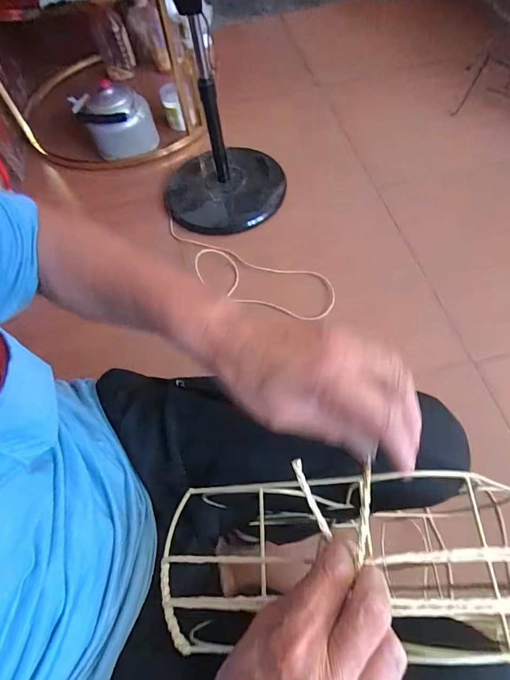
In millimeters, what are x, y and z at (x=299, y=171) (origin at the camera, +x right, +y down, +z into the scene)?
(171, -645, 1510)

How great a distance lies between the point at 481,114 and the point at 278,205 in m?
0.778

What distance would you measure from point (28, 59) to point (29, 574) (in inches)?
55.82

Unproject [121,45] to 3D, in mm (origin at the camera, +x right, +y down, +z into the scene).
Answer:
(-447, -986, 1318)

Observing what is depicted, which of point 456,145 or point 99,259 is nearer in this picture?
point 99,259

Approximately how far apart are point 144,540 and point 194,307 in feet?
0.714

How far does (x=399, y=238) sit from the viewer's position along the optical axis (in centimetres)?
104.0

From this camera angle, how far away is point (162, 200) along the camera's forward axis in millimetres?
1271

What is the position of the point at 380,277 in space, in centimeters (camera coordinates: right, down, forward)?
(34.8, -17.2, 108.7)

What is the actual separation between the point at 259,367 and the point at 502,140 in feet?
4.810

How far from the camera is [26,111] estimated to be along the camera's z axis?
4.022ft

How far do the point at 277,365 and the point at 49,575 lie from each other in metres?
0.223

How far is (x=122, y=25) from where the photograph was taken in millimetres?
1249

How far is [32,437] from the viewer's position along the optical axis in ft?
0.956

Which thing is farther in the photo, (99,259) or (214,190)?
(214,190)

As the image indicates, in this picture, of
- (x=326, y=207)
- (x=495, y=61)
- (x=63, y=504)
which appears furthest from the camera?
(x=495, y=61)

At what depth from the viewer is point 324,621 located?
224 millimetres

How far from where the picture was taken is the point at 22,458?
0.287 metres

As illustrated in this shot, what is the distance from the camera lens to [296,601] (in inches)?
9.21

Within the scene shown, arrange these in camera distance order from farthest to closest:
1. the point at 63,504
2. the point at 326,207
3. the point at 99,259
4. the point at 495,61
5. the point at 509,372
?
the point at 495,61
the point at 326,207
the point at 509,372
the point at 99,259
the point at 63,504

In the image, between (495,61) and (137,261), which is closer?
(137,261)

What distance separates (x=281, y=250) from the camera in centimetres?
111.4

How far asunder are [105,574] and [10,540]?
79 mm
